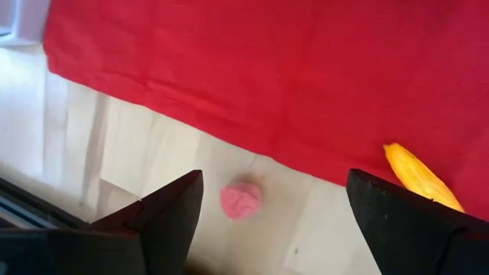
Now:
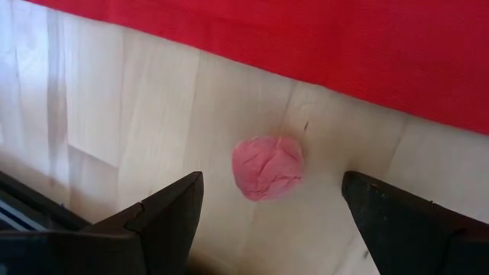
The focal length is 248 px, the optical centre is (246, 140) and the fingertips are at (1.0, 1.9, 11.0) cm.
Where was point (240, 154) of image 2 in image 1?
[225, 193]
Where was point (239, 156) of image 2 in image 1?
[224, 194]
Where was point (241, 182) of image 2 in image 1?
[225, 208]
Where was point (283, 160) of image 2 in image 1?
[249, 197]
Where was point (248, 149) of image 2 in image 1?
[229, 190]
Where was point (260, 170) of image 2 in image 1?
[236, 202]
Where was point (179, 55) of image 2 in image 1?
[188, 133]
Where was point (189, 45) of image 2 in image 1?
[196, 128]
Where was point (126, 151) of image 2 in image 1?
[146, 186]
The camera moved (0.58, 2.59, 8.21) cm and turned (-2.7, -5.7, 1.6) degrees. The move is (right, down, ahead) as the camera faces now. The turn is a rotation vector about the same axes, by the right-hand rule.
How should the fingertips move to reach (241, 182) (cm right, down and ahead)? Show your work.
Match in image 1: (225, 208)
Lens distortion: small, but the point shifts too little to triangulate reliably
Depth by eye: about 10.2 cm
Right of the camera = (x - centre x) * depth / focal length = (241 - 246) * 10.2 / 248 = -0.2 cm
Down from the camera = (y - centre y) * depth / focal length = (182 - 140) * 10.2 / 248 = 1.7 cm
Offset = (right, down, depth) - fingertips = (-0.2, 1.7, 10.2) - (1.0, 1.9, 11.0) = (-1.2, -0.2, -0.8) cm
Would closing now pinch that exact spot? yes
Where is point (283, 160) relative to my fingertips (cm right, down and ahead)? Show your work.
Match in image 1: (249, 197)
Lens distortion: small
Corrected for the turn = (249, 197) rotated by (2.7, 5.7, -1.6) degrees = (275, 185)
Shift in y = 185 - 160 = 25 px
Pixels from centre = 185 - 140 = 45 px
Depth = (focal length * move down - pixels from centre * move ahead) / shift = (248 * 2.59 - 45 * 8.21) / 25 = (642.32 - 369.45) / 25 = 272.87 / 25 = 10.9 cm
Right of the camera = (x - centre x) * depth / focal length = (283 - 246) * 10.9 / 248 = 1.6 cm
Down from the camera = (y - centre y) * depth / focal length = (160 - 140) * 10.9 / 248 = 0.9 cm
Offset = (right, down, depth) - fingertips = (1.6, 0.9, 10.9) - (1.0, 1.9, 11.0) = (0.6, -1.0, -0.1) cm
Would closing now pinch that exact spot? maybe
